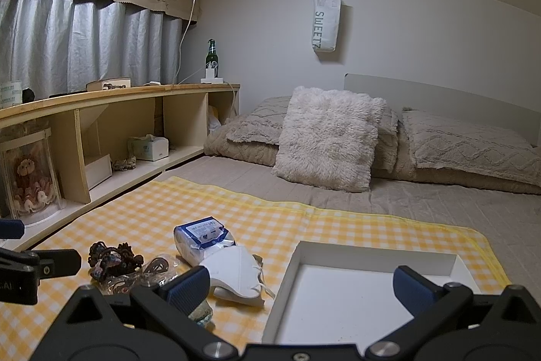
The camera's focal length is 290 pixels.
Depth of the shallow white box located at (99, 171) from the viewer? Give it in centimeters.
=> 71.8 cm
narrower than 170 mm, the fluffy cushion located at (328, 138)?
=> No
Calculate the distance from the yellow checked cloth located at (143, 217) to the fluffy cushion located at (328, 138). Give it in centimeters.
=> 63.8 cm
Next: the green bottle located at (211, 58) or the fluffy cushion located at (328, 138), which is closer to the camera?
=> The fluffy cushion
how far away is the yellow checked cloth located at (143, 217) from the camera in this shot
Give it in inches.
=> 24.6 in
